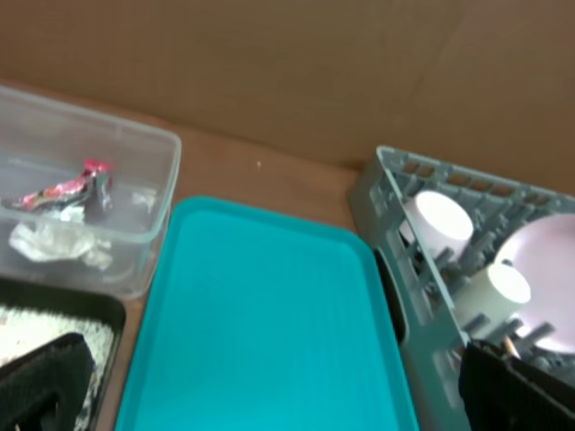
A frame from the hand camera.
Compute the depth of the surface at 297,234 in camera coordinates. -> About 58.7 cm.
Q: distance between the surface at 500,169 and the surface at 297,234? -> About 49.1 cm.
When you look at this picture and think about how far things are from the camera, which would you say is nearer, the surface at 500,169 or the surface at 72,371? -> The surface at 72,371.
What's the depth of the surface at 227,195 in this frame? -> About 59.8 cm.
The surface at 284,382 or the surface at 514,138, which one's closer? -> The surface at 284,382.
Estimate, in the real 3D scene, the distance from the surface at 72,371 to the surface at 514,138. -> About 85.2 cm.
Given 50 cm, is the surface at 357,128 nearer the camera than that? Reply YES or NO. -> NO.
